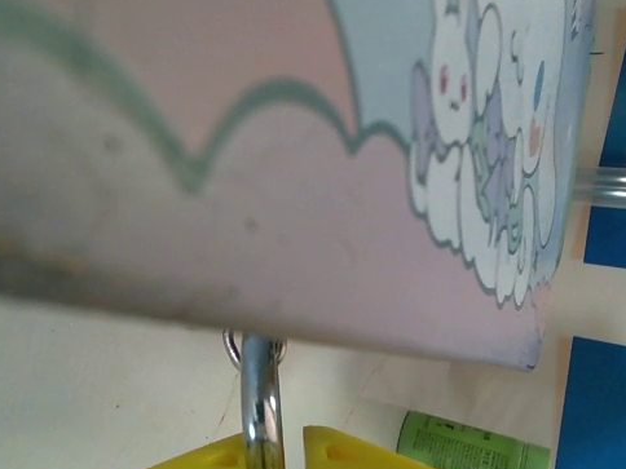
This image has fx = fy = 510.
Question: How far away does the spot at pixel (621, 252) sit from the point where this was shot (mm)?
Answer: Roughly 714mm

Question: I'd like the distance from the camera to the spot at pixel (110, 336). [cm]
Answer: Roughly 11.6cm

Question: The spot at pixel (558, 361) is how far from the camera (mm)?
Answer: Roughly 654mm

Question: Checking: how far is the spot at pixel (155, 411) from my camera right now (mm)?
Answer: Roughly 133mm

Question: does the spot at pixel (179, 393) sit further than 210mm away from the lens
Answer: No

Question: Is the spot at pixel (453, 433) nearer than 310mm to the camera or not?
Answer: No

